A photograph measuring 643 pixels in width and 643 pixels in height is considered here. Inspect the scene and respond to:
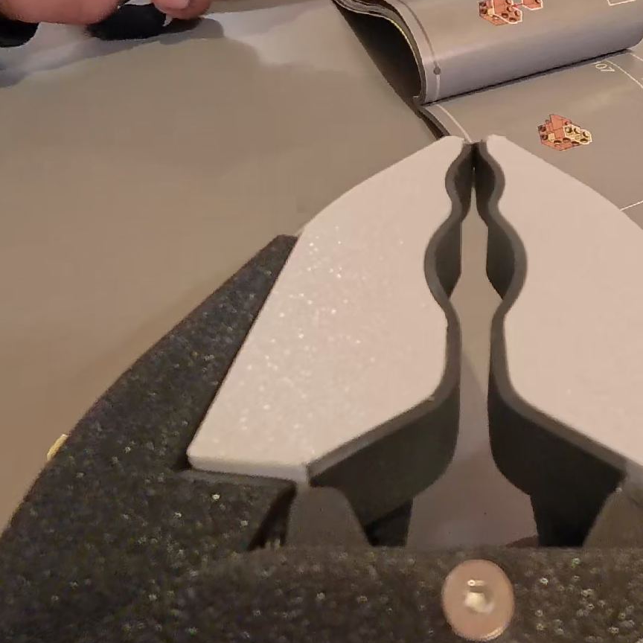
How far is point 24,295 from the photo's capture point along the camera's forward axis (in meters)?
0.232

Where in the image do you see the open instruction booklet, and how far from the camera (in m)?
[535,29], 0.243 m

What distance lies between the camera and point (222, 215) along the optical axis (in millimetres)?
243

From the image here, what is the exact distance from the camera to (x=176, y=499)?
7.1 cm

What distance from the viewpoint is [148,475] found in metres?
0.073

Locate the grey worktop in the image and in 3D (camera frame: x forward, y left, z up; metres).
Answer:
(71,245), at (0.242, 0.085, 0.031)

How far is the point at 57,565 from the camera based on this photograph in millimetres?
69

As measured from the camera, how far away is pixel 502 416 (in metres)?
0.073

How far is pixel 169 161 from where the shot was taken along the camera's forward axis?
0.861 feet

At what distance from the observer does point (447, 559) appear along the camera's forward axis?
0.057 meters
